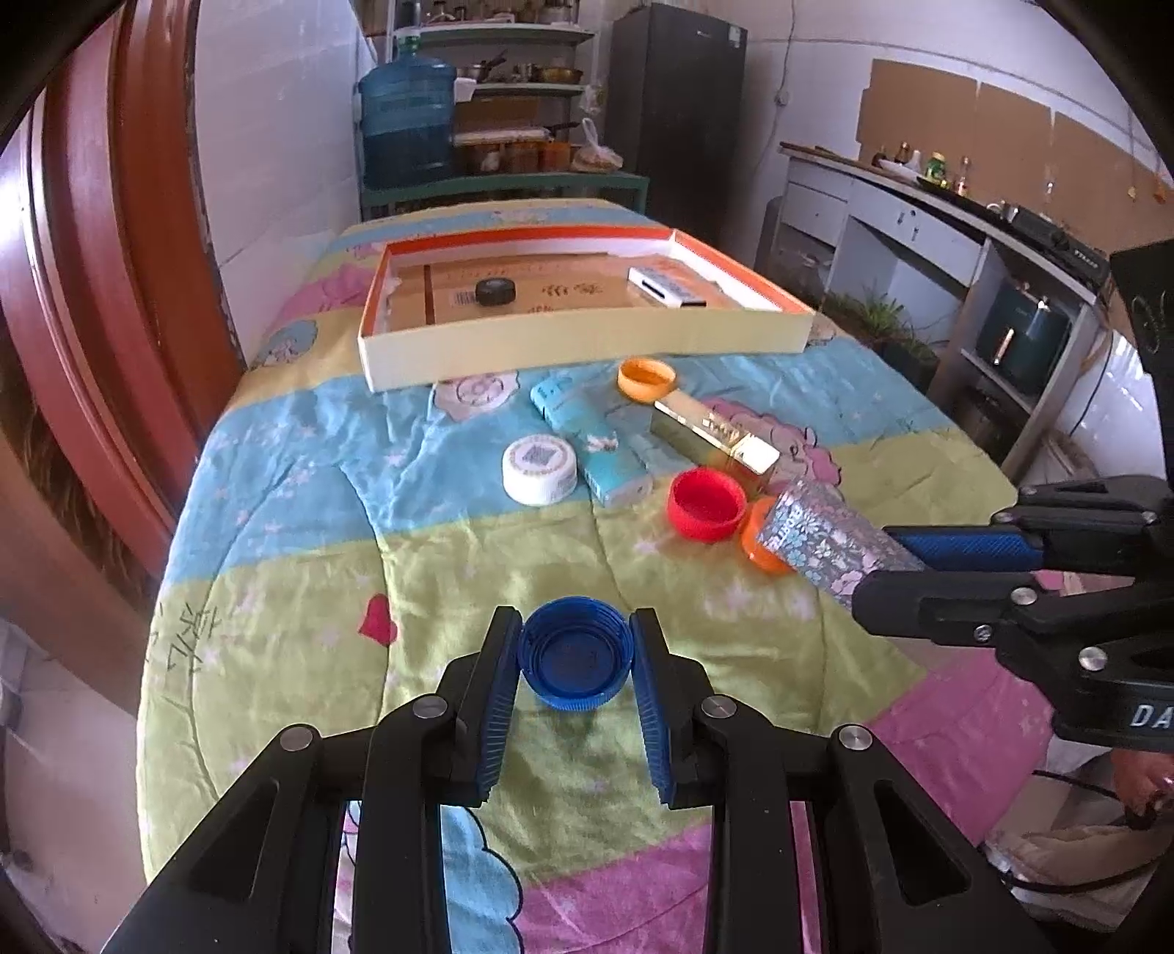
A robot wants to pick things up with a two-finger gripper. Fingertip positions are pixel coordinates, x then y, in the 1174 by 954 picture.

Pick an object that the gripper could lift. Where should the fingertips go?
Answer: [[481, 464], [621, 431]]

